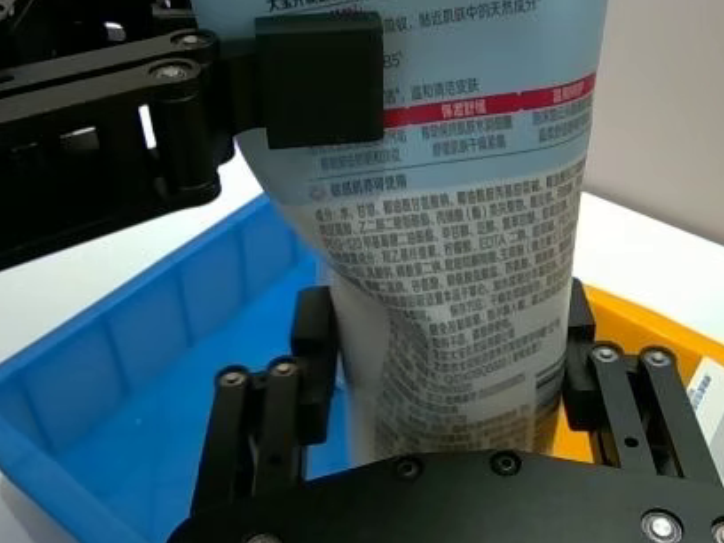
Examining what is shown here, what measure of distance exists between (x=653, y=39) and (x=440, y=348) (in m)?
0.408

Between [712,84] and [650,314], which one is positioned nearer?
[650,314]

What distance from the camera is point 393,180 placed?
11.8 centimetres

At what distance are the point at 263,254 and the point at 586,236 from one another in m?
0.241

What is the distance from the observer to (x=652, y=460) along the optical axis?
12.9cm

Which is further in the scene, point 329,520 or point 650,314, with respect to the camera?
point 650,314

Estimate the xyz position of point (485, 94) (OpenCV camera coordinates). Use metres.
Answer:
(0.020, -0.028, 0.108)

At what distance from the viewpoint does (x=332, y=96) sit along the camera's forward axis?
106 mm

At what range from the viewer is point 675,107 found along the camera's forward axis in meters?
0.473

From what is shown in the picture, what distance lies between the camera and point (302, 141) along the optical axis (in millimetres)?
105

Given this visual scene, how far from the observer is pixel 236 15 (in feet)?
0.311

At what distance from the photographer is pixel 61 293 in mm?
473

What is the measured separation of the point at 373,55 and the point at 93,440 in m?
0.346

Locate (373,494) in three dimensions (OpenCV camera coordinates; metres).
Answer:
(0.002, 0.037, 0.118)

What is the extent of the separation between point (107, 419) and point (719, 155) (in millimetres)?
434

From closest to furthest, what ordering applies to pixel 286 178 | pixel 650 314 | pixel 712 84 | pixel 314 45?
pixel 314 45, pixel 286 178, pixel 650 314, pixel 712 84

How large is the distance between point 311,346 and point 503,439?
4.7 centimetres

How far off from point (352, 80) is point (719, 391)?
0.247 metres

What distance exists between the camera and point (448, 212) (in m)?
0.119

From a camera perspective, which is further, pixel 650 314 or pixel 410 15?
pixel 650 314

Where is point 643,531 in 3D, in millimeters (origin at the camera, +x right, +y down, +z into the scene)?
(44, 40, 106)

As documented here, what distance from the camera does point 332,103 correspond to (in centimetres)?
10.7

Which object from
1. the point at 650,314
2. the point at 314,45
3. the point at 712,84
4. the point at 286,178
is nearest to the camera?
the point at 314,45
